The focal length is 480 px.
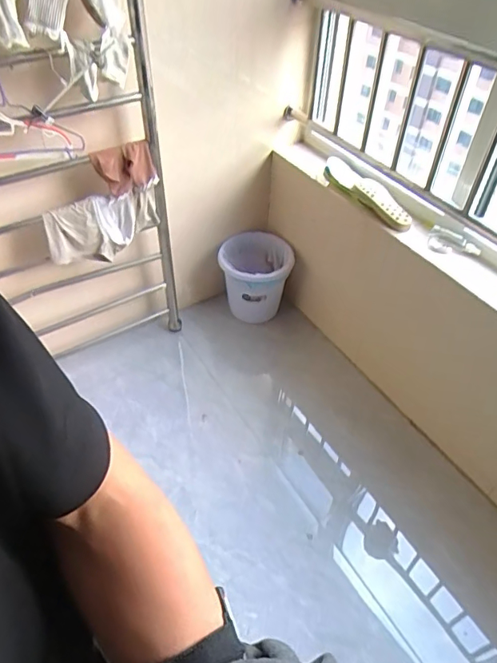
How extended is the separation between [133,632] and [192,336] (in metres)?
1.629

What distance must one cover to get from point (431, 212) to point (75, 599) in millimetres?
1288

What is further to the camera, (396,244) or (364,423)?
(364,423)

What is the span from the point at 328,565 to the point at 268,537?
18.7cm

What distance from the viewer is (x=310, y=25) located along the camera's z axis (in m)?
1.453

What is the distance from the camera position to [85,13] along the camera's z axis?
1.058 metres

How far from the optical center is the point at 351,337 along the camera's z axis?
5.756ft

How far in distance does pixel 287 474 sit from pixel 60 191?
3.403 feet

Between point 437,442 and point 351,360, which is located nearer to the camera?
point 437,442

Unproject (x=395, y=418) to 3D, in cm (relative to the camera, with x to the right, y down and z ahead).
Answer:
(49.8, 29.7, 164.4)

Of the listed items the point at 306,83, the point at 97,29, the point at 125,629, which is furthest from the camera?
the point at 306,83

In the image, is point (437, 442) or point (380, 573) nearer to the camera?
point (437, 442)

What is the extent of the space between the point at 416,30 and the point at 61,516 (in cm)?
122.4

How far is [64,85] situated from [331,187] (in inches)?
31.35

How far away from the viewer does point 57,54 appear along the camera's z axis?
1.048 metres

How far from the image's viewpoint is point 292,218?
177.9 cm

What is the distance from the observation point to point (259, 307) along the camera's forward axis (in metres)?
1.812

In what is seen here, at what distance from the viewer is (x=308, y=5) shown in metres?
1.399

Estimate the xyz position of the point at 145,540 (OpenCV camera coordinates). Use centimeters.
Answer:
(-6.4, 13.1, 30.4)

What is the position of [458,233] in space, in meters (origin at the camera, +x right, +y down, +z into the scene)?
(0.553, -0.258, 1.277)

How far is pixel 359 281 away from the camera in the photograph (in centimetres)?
160.3

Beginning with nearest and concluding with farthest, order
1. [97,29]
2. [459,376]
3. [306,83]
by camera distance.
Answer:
[97,29], [459,376], [306,83]

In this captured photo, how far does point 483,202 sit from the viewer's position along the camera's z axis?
53.11 inches
